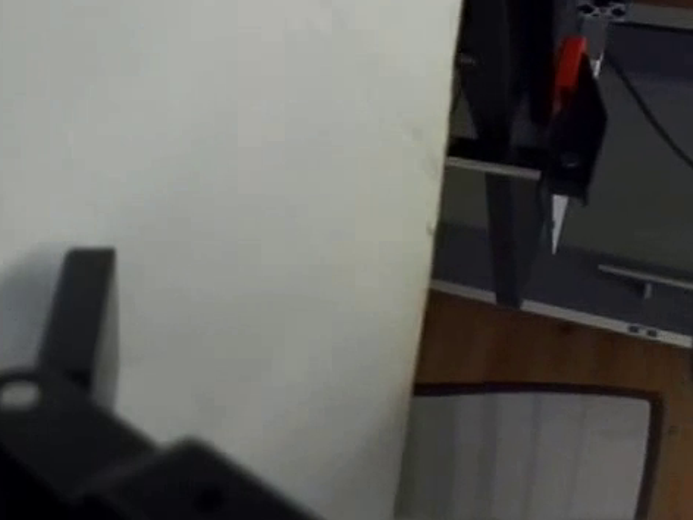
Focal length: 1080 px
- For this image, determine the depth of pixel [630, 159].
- 256 cm
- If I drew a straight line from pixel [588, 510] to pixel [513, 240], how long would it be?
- 99 cm
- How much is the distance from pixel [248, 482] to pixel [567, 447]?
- 147 cm
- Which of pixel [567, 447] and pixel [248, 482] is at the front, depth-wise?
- Pixel [248, 482]
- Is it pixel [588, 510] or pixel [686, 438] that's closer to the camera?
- Pixel [588, 510]
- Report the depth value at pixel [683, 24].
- 282 cm
